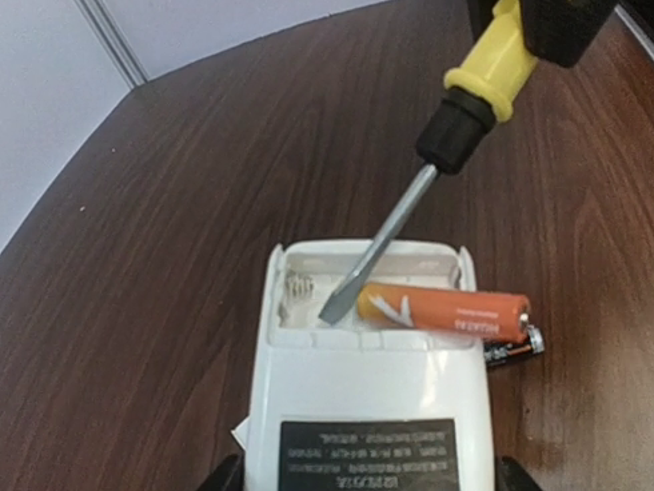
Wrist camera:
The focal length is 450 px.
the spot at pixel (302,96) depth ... 39 centimeters
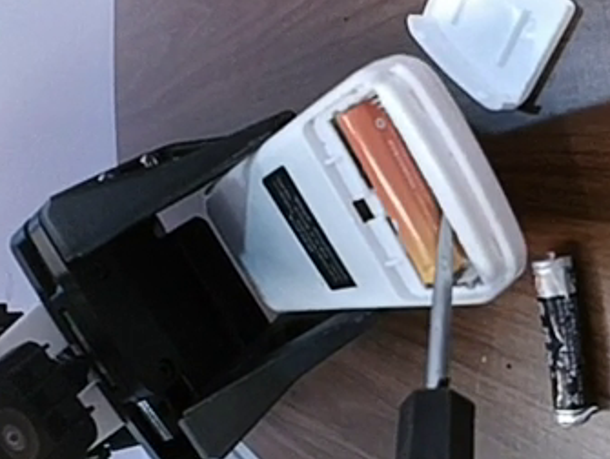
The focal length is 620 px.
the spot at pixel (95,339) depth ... 20 centimeters
